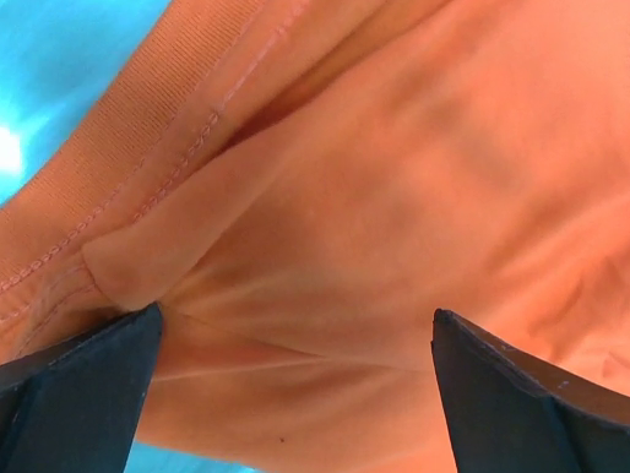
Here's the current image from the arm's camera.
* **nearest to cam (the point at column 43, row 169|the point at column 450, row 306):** The point at column 43, row 169.
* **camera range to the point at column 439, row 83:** 14.9 cm.
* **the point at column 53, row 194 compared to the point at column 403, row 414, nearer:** The point at column 53, row 194.
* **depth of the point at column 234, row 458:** 17.0 cm.
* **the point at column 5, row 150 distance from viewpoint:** 12.2 cm.
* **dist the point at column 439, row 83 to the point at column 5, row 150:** 12.3 cm.
